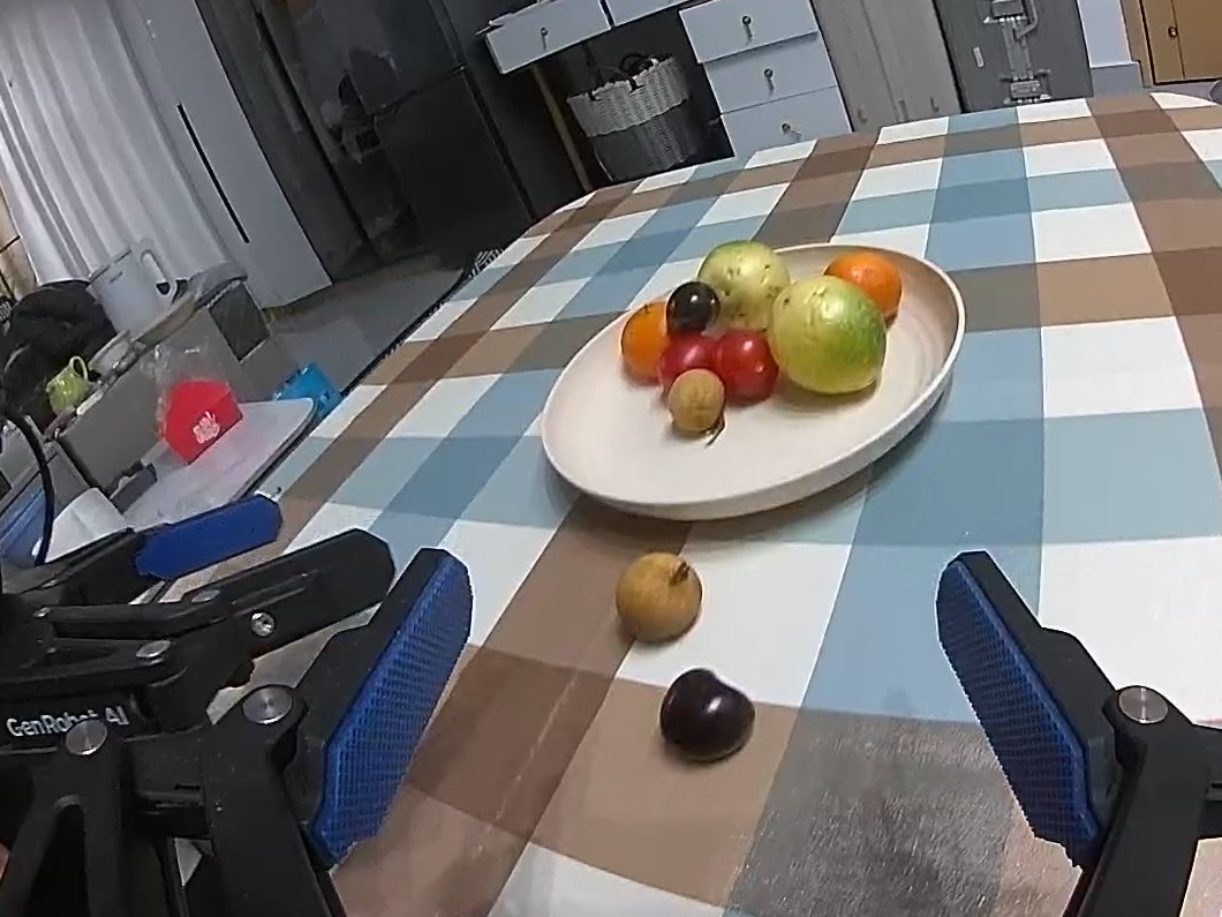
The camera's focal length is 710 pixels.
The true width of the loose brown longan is 29 millimeters.
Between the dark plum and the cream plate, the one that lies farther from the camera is the cream plate.
